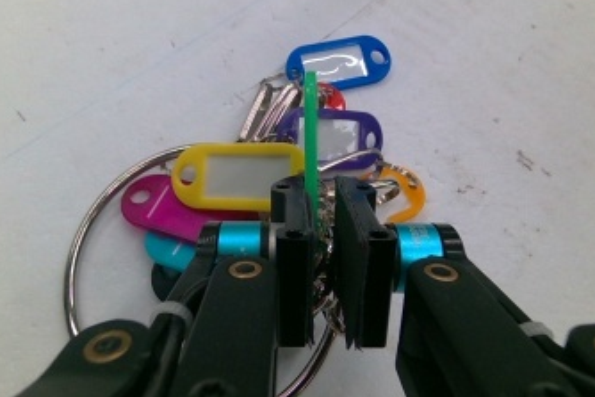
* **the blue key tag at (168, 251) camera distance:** 11.9 cm
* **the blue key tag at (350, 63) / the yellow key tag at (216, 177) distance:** 8.2 cm
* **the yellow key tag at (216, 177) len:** 3.6 cm
